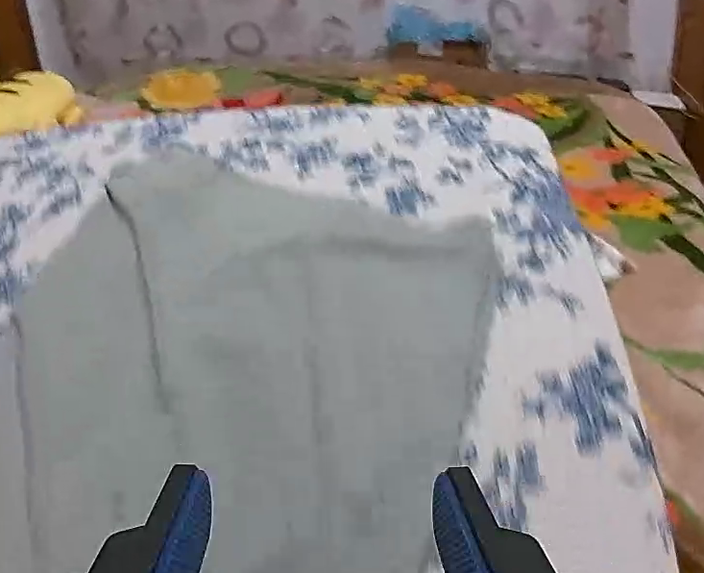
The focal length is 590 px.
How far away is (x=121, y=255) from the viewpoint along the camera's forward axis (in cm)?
28.0

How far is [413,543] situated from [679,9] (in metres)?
2.247

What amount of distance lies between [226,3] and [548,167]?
191.2cm

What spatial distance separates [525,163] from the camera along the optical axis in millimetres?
378

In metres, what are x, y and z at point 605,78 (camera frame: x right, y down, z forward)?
(0.913, -0.759, 1.932)

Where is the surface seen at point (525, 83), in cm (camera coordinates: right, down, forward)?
(42.2, -49.6, 135.4)

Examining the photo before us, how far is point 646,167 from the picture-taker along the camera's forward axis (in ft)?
3.150

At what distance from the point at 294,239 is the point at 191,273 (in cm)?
5.2

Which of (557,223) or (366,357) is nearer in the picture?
(366,357)

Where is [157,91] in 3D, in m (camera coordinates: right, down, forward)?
(-0.455, -0.470, 1.322)

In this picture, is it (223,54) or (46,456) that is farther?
(223,54)

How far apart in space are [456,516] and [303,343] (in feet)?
0.440

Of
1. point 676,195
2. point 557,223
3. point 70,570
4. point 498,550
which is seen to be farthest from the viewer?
point 676,195

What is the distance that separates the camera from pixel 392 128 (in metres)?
0.427

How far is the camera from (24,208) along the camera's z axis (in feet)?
1.256

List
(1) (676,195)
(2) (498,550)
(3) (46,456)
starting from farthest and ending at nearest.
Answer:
(1) (676,195) > (3) (46,456) > (2) (498,550)

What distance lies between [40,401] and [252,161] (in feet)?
0.803

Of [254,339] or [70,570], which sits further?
[254,339]

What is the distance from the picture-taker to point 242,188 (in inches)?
13.39

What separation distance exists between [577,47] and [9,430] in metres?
2.126

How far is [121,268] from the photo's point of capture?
27.0 centimetres

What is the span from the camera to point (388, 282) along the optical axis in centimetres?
26.0

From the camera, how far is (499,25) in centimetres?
188.4
